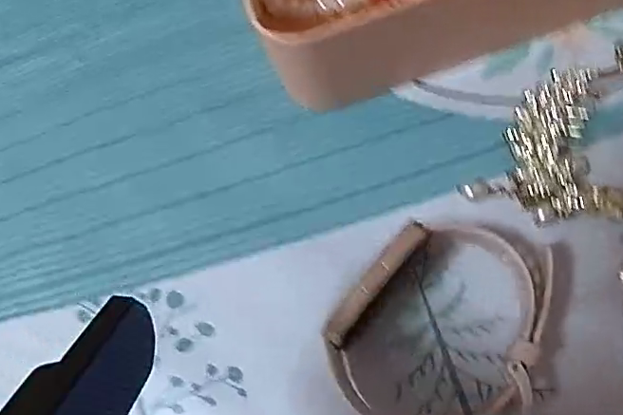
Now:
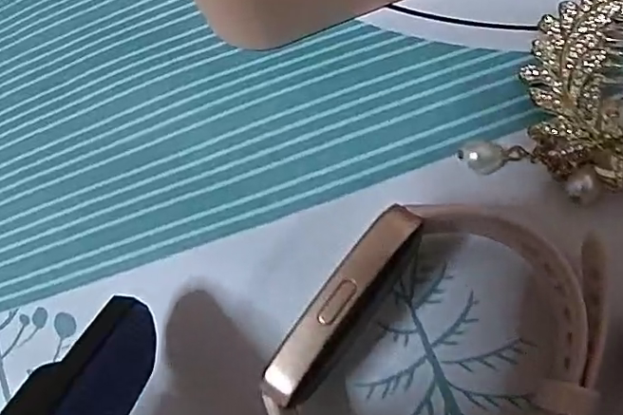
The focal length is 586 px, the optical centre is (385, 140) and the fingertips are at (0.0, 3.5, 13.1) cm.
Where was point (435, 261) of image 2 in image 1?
[439, 259]
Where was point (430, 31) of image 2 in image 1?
[443, 103]
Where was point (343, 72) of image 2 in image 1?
[380, 129]
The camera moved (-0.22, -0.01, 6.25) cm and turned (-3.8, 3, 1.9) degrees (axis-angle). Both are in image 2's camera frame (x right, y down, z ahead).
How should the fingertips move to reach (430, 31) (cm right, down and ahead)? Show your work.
In image 1: (443, 103)
Lens distortion: small
With the camera's turn undone = (443, 103) rotated by (3.8, -3, -1.9) degrees = (411, 63)
Parallax in y = 63 - 31 = 32 px
Pixels from centre = 63 - 140 = -77 px
Depth = (focal length * move down - pixels from centre * move ahead) / parallax = (586 * (-0.01) - (-77) * 6.25) / 32 = (-5.86 - (-481.25)) / 32 = 475.39 / 32 = 14.9 cm
Right of the camera = (x - centre x) * depth / focal length = (430 - 385) * 14.9 / 586 = 1.1 cm
Down from the camera = (y - centre y) * depth / focal length = (31 - 140) * 14.9 / 586 = -2.8 cm
Offset = (right, down, depth) - fingertips = (1.1, -2.8, 14.9) - (0.0, 3.5, 13.1) = (1.1, -6.3, 1.8) cm
If I closed now, would that point be between the fingertips? no
